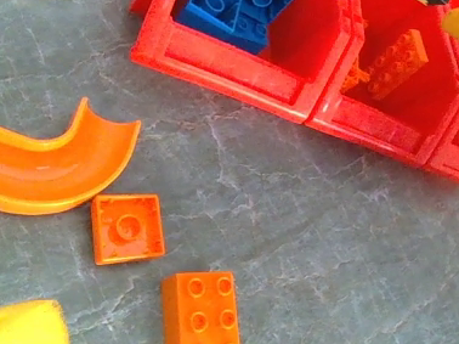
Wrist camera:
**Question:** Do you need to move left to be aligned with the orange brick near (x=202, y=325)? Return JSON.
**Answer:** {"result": true}

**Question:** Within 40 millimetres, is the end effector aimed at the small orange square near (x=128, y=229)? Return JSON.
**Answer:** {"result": false}

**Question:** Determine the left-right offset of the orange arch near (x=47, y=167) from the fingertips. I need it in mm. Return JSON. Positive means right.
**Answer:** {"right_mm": -116}

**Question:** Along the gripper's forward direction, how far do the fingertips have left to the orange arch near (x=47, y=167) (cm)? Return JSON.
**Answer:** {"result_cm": 12.4}

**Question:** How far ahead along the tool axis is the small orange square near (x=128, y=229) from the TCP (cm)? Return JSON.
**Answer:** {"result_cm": 12.4}

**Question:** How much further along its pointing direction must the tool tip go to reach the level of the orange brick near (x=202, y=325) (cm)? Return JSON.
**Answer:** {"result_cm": 9.8}

